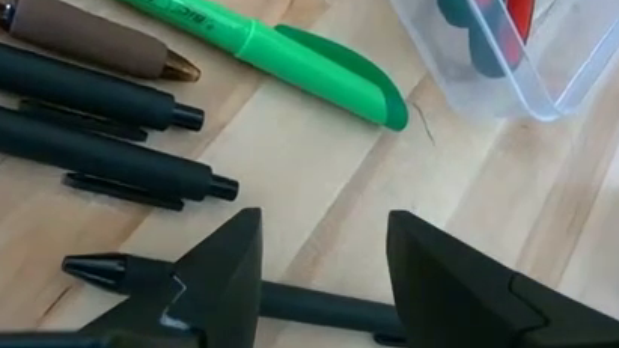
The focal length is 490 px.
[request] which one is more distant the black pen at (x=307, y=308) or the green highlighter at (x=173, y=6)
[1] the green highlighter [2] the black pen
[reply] [2]
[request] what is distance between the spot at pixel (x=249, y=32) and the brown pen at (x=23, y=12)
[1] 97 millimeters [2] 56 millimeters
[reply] [2]
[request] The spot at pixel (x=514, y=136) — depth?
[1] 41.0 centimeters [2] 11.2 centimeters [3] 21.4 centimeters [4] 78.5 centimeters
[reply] [3]
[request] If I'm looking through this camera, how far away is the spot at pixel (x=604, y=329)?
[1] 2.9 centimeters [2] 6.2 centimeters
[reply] [2]
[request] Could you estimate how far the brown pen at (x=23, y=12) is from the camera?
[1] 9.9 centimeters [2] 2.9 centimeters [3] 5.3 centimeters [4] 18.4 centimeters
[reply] [1]
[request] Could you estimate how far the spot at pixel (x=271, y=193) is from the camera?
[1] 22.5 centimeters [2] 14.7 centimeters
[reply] [2]
